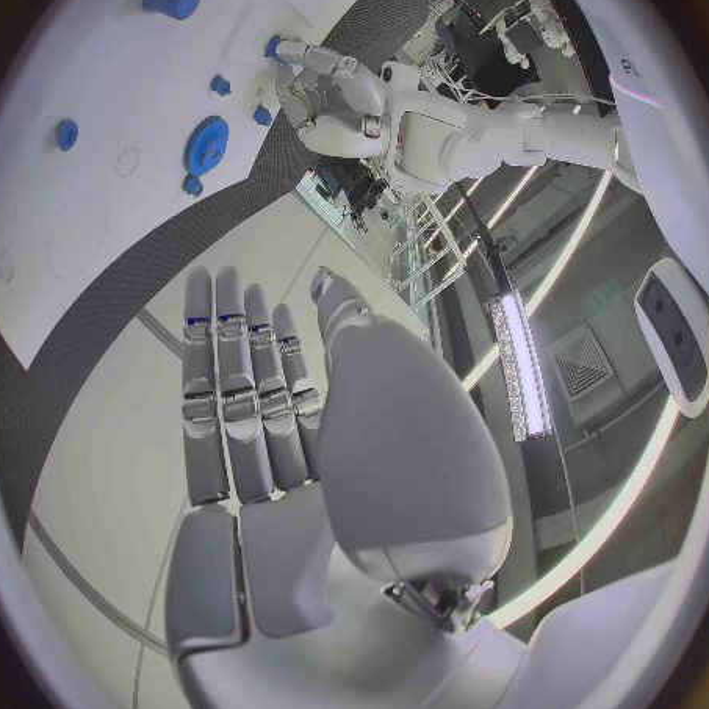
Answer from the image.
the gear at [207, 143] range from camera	152 mm
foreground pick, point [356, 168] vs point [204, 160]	point [204, 160]
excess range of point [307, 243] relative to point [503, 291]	662 mm
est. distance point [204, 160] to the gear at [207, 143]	16 mm
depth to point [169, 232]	217 mm
